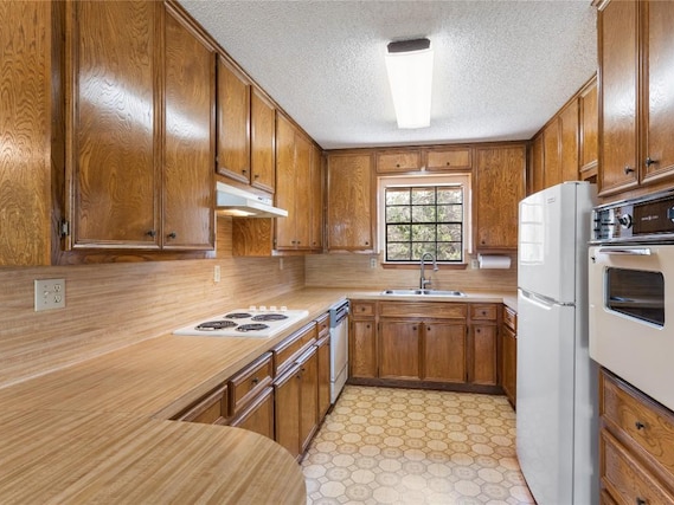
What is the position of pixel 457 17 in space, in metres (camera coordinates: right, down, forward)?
(0.54, -1.06, 1.71)

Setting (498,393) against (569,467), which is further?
(498,393)

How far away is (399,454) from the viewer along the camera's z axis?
245 cm

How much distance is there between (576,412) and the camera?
1672mm

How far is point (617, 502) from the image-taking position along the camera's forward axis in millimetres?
1390

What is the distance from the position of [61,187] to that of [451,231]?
3.59 m

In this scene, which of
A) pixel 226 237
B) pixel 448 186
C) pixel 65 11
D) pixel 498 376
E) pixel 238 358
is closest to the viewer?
pixel 65 11

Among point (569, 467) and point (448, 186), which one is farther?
point (448, 186)

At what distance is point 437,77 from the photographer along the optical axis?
231 cm

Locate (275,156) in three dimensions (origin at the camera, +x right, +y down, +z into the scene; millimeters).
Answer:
(-445, -698, 2808)

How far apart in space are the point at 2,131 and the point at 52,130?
0.50 ft

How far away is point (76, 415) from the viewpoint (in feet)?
3.50

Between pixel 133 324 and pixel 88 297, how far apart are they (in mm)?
295

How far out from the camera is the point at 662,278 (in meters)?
1.11

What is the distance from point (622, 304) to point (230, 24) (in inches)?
79.5

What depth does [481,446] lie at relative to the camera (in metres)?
2.54

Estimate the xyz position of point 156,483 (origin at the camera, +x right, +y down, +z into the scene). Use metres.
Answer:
(-0.35, 0.45, 0.76)

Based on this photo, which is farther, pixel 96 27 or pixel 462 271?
pixel 462 271

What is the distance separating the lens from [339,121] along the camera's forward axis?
3168 millimetres

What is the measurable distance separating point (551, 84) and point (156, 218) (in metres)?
2.42

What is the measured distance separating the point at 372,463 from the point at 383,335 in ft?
4.56

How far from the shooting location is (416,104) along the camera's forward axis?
2.56 metres

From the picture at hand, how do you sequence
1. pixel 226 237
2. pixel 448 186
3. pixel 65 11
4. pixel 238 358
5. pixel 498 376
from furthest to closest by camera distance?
pixel 448 186
pixel 498 376
pixel 226 237
pixel 238 358
pixel 65 11
